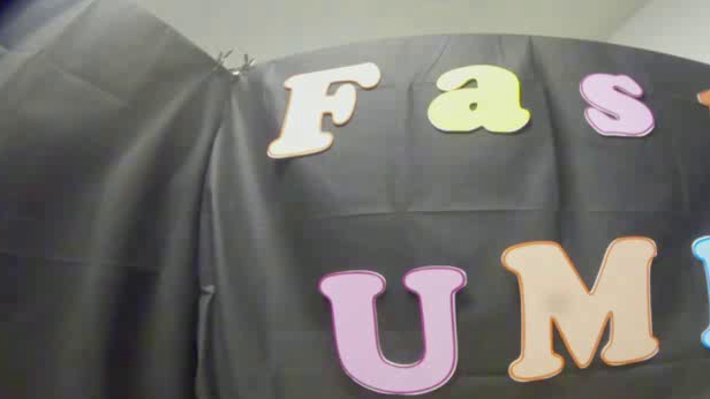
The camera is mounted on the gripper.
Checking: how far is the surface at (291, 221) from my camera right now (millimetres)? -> 879 mm.
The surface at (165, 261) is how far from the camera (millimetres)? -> 807 mm.
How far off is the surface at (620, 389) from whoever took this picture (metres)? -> 0.543 m.
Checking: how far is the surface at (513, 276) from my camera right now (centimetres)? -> 70.5 cm.
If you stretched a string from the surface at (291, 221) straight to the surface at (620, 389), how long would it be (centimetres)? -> 85.6 cm.
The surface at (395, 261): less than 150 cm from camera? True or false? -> True.
